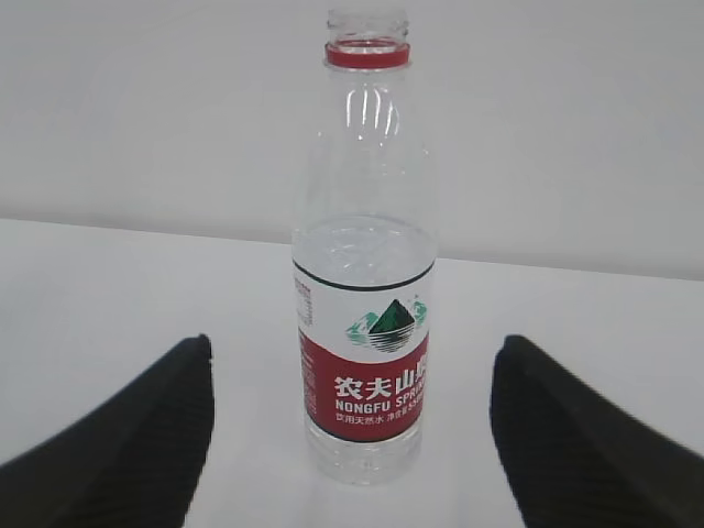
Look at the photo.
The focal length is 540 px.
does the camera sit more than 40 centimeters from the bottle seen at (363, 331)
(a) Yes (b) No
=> b
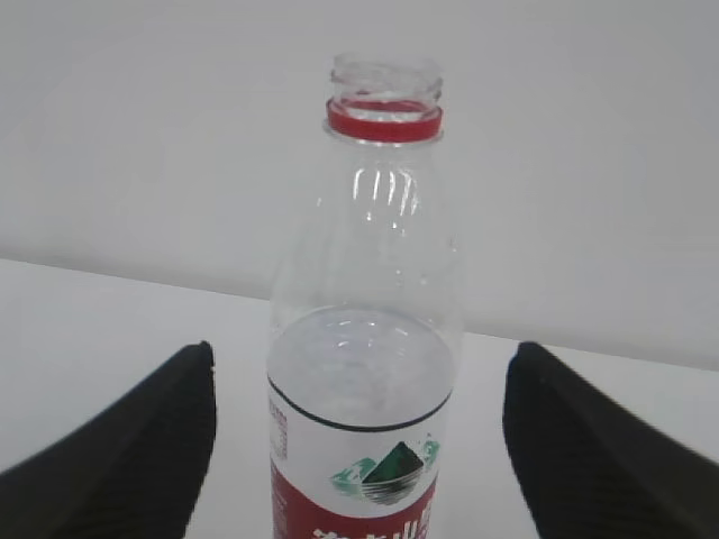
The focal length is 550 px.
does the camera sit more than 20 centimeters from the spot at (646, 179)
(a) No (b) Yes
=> b
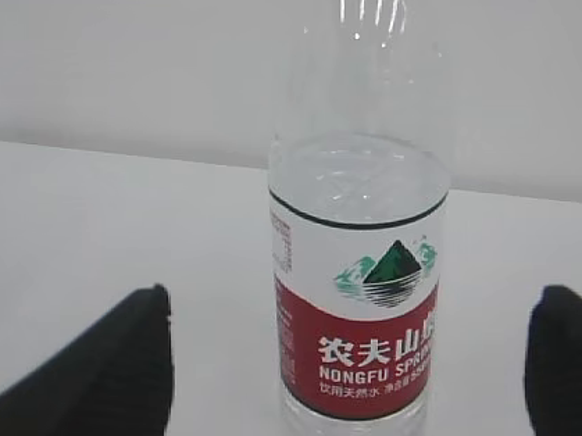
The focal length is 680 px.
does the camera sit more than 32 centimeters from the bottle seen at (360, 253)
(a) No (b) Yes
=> a
